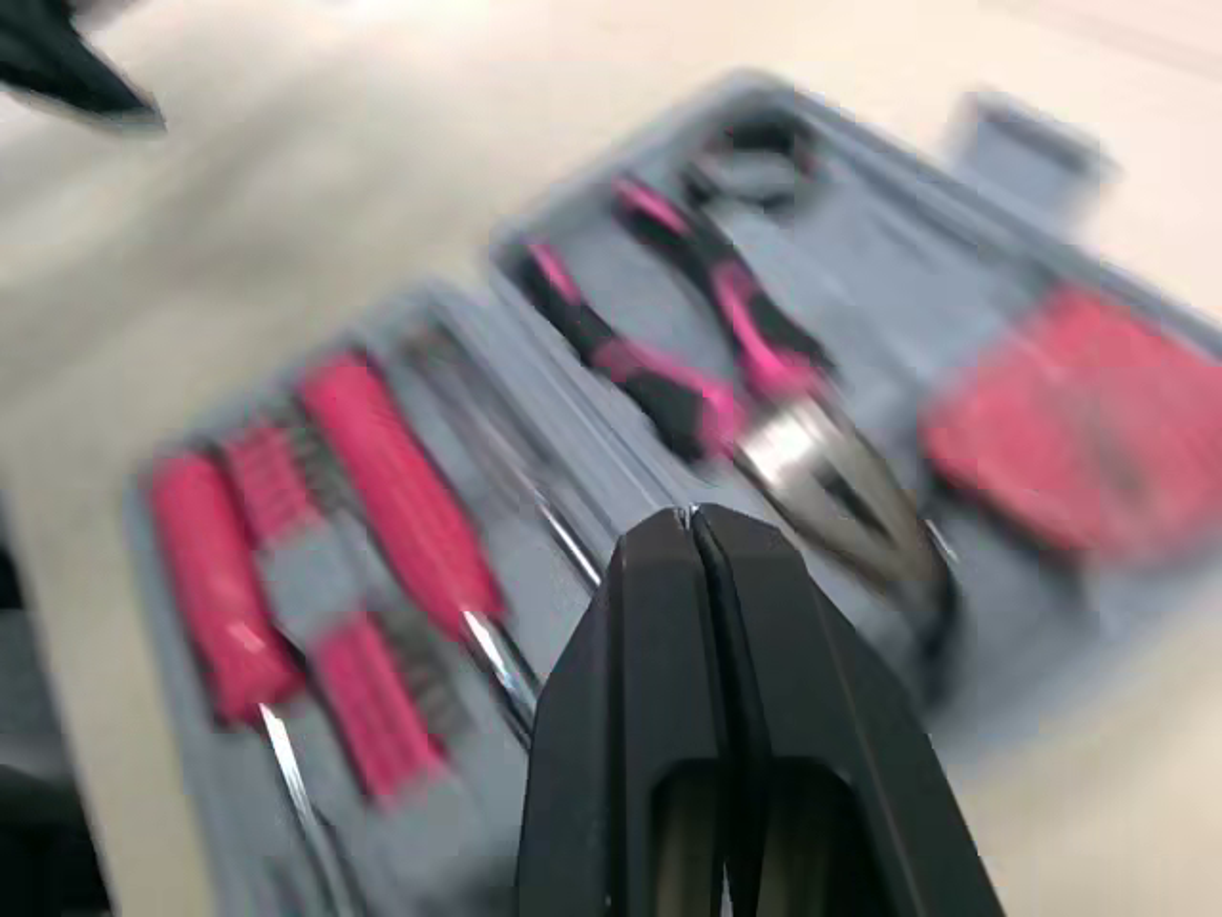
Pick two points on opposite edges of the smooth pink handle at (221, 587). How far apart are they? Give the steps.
True size ≈ 2.3 cm
Endpoints: (177, 604), (254, 575)
Apparent size = √((254 - 177)² + (604 - 575)²) = 82 px
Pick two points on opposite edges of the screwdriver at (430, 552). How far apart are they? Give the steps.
True size ≈ 2.3 cm
Endpoints: (394, 572), (472, 531)
Apparent size = √((472 - 394)² + (572 - 531)²) = 88 px
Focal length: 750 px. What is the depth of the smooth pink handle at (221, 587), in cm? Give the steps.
Depth = focal length · true size / apparent size = 750 · 2.3 / 82 = 21.0 cm
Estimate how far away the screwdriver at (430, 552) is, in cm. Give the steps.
Depth = focal length · true size / apparent size = 750 · 2.3 / 88 = 19.6 cm
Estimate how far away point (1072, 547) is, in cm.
16.2
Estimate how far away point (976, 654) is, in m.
0.159
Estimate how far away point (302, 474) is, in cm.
22.8
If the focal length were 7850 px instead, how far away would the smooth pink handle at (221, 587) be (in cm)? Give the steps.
Depth = focal length · true size / apparent size = 7850 · 2.3 / 82 = 220.2 cm
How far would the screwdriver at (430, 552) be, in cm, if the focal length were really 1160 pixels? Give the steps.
Depth = focal length · true size / apparent size = 1160 · 2.3 / 88 = 30.3 cm
